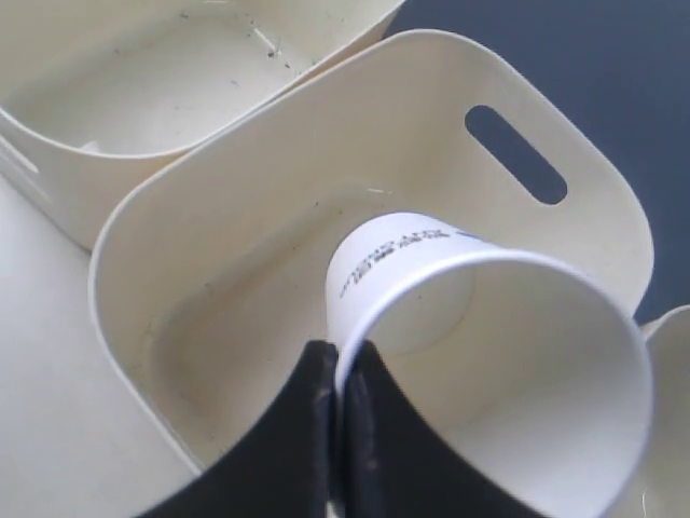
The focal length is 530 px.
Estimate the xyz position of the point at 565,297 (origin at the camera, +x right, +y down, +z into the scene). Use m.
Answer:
(0.055, 0.015, 0.133)

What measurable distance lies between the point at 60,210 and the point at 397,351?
19.1 cm

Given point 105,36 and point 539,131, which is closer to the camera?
point 539,131

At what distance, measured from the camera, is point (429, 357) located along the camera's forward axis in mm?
184

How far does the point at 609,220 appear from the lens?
0.925 ft

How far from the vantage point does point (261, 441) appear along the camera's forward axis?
0.077 m

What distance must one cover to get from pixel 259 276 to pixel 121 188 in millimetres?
141

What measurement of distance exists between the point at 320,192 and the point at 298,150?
0.293 ft

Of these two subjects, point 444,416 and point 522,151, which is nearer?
point 444,416

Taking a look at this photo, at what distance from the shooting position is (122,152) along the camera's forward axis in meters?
0.356

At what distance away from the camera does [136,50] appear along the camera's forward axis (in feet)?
1.285

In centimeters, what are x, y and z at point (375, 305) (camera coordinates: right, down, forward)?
(0.7, 1.4, 10.8)

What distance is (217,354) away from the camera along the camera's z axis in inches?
12.64

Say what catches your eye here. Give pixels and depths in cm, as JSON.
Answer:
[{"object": "paper cup", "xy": [431, 271], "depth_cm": 10.7}]

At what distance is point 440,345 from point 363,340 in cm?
8.4

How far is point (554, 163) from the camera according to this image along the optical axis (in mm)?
297

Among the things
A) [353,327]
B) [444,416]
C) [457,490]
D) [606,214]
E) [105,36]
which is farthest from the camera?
[105,36]

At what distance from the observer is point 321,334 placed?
34.4 centimetres
